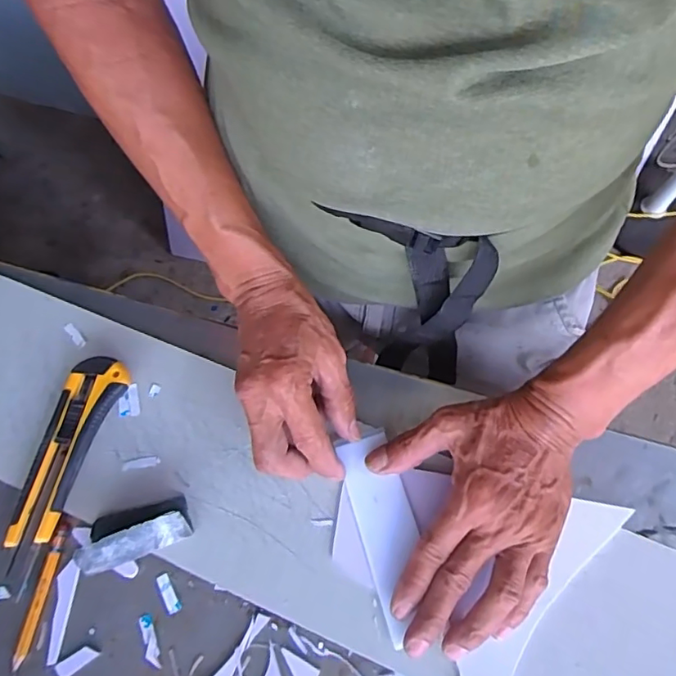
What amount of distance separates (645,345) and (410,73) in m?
0.216

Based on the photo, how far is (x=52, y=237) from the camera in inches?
53.84

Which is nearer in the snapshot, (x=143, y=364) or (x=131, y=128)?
(x=131, y=128)

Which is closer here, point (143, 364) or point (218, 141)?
point (218, 141)

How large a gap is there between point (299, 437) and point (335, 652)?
14.1 cm

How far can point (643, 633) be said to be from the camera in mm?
361

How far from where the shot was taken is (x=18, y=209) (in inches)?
53.17

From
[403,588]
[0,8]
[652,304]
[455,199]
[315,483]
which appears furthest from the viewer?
[0,8]

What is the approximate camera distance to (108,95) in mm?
337

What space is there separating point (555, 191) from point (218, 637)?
0.343 metres

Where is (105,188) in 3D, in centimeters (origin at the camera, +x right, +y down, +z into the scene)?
(-61.2, -39.4, 142.6)

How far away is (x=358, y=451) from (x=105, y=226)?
1215mm

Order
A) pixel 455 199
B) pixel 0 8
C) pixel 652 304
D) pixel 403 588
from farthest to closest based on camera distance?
pixel 0 8, pixel 403 588, pixel 652 304, pixel 455 199

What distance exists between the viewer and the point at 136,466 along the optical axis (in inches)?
15.84

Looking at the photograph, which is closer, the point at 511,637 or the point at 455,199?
the point at 455,199

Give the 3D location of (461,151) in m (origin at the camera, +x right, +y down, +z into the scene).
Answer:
(0.059, -0.088, 0.255)

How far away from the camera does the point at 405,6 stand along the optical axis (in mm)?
226

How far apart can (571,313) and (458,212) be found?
0.212 m

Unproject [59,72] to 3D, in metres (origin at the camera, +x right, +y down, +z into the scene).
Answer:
(-0.813, -0.775, 1.570)

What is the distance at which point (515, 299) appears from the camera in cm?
42.6

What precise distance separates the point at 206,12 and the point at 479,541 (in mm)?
351

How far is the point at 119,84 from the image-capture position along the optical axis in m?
0.334

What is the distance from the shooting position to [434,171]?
0.873 ft
